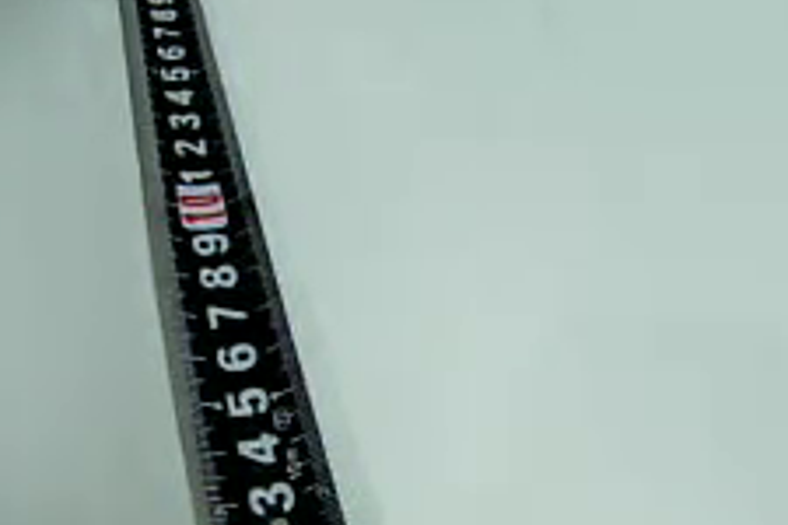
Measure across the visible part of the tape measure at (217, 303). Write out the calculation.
Actual size ≈ 2.4 cm
Endpoints: (166, 318), (274, 287)
Size in the image = √((274 − 166)² + (318 − 287)²) = 112 px
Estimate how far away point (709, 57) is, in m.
0.191
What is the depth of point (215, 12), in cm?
21.8
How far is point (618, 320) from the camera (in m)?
0.152
